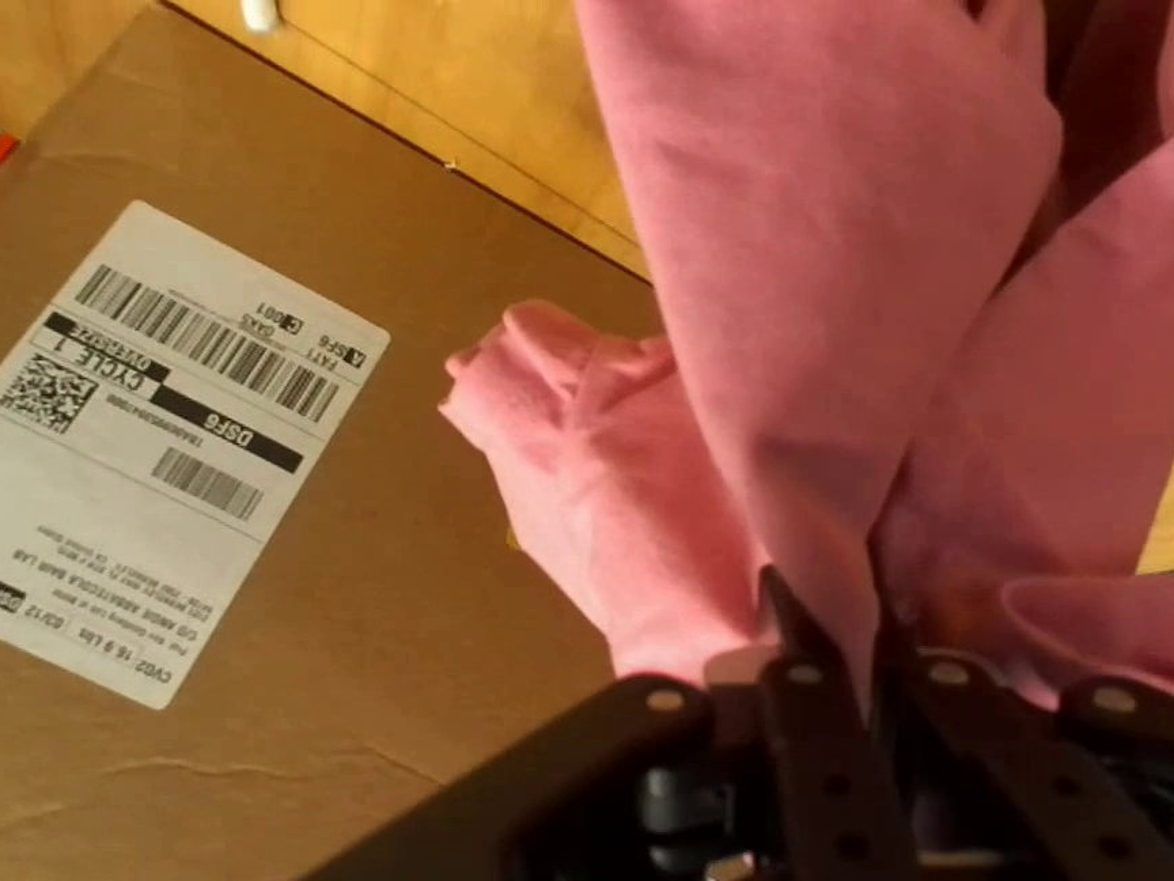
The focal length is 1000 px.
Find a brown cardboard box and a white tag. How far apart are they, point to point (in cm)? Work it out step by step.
Brown cardboard box: pixel (75, 820), depth ≈ 29.4 cm
White tag: pixel (75, 525), depth ≈ 31.8 cm
Gap in the image plane ≈ 8.7 cm
Depth gap = 31.8 - 29.4 = 2.4 cm
Straight-line distance = √(gap in the image plane² + depth gap²) = √(8.7² + 2.4²) = 9.0 cm
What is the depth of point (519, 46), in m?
0.338
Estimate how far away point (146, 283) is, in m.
0.350
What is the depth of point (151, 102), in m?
0.375
